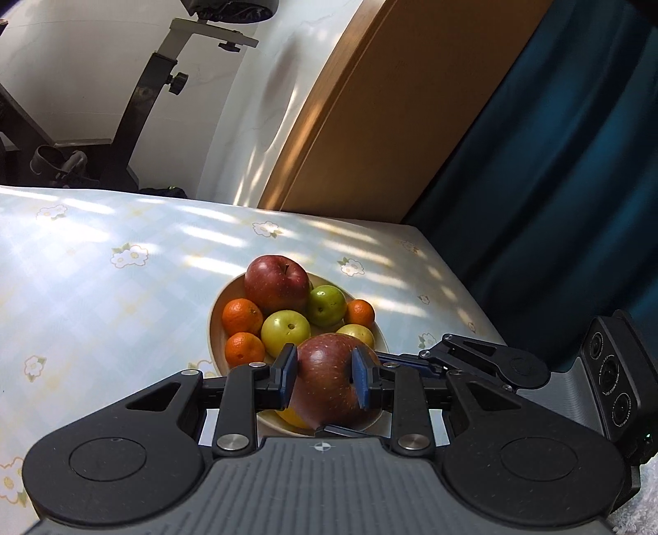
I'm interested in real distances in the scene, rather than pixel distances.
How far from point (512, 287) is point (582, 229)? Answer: 21.1cm
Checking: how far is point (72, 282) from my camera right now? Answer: 23.2cm
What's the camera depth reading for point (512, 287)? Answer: 58.3cm
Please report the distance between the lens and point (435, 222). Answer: 69.3cm
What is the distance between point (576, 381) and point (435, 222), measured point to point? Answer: 59.3cm
